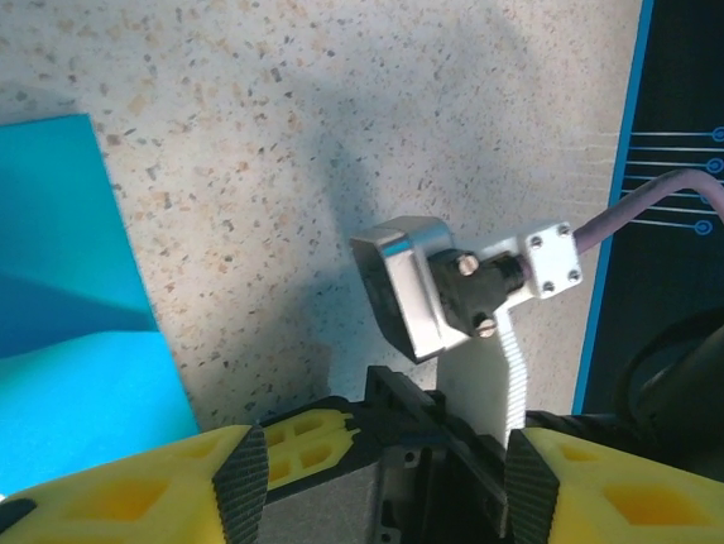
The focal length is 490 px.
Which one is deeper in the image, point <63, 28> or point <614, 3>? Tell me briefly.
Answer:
point <614, 3>
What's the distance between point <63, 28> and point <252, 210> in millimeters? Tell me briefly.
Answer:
Looks like 69 mm.
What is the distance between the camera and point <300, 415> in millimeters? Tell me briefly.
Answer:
The camera is 174 mm from point <300, 415>.
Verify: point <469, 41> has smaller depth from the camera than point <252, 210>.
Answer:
no
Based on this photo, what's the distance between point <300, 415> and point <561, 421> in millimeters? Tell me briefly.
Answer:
Close to 94 mm.
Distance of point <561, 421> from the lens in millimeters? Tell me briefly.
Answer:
Estimated at 175 mm.
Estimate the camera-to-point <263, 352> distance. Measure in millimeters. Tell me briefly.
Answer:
178 mm, roughly.
